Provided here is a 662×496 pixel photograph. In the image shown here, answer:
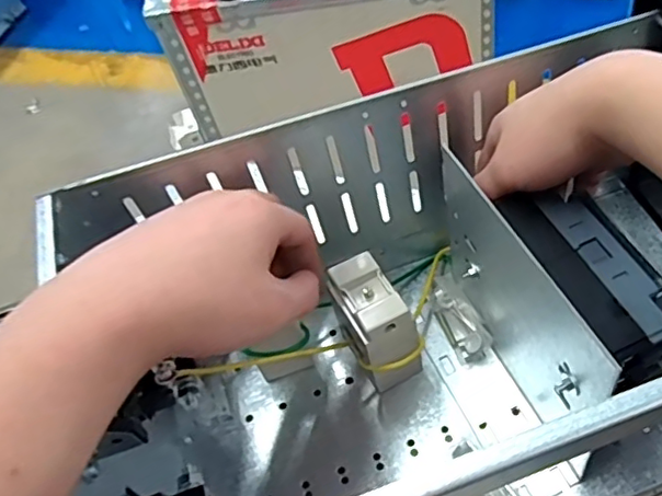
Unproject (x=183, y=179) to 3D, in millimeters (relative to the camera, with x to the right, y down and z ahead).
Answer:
(-84, -39, 406)

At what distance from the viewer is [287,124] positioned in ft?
1.300

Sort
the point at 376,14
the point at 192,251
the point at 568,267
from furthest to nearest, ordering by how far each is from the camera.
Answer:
the point at 376,14 > the point at 568,267 > the point at 192,251

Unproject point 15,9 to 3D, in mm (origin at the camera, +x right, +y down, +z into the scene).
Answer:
(-821, -631, 1958)

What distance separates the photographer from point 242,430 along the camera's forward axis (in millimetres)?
450

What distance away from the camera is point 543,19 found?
5.265 feet

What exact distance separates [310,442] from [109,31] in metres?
1.664

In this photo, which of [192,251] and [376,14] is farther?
[376,14]

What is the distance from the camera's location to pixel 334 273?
41.9cm

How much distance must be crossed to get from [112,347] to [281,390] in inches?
8.34

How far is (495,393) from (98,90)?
58.66 inches

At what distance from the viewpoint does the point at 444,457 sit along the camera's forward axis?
1.317 feet

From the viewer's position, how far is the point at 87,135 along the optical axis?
157.6cm

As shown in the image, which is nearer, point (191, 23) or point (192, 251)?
point (192, 251)

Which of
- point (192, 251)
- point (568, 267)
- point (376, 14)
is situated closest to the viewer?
point (192, 251)

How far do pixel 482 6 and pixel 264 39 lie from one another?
0.295 m

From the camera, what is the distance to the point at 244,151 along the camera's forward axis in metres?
0.406

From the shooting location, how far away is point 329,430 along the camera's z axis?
0.436 metres

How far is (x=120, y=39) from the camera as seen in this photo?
1794 mm

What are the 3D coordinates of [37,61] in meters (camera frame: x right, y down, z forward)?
(-0.718, -0.460, 1.820)

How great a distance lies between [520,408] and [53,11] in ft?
6.478

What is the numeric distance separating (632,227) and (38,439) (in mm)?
438
